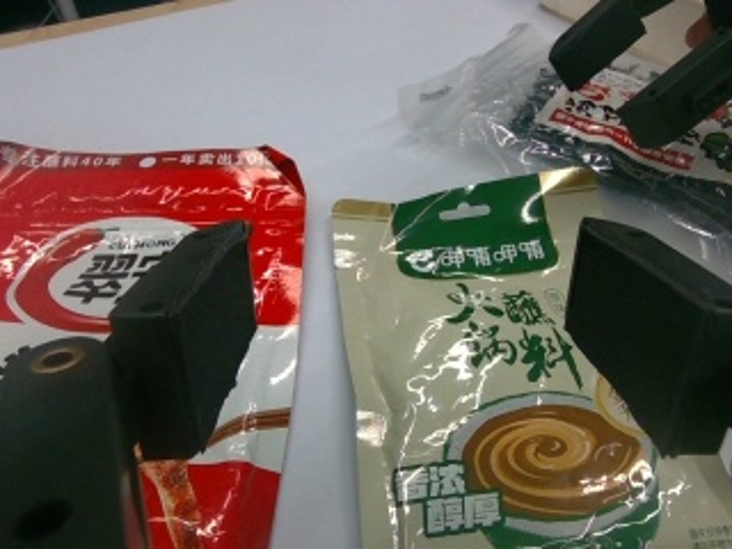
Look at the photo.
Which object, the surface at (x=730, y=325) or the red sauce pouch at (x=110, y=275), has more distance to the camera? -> red sauce pouch at (x=110, y=275)
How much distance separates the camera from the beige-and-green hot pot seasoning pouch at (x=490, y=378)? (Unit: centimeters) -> 17.8
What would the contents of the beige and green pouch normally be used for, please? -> Dipping hot pot food
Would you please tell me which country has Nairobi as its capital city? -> Kenya
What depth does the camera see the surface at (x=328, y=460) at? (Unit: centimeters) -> 16.9
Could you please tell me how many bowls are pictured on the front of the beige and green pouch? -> There is one bowl pictured on it.
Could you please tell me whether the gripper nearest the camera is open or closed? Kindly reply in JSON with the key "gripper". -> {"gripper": "open"}
